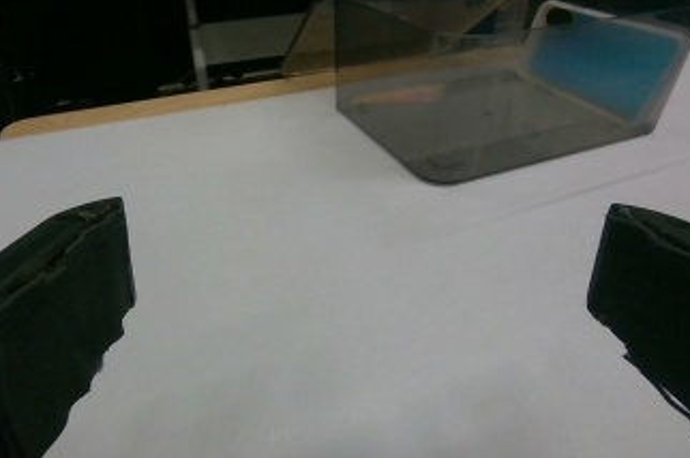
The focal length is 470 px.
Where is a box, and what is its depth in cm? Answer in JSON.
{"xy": [504, 73], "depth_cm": 27.7}
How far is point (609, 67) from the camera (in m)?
0.31
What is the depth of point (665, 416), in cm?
17.7
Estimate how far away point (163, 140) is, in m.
0.37
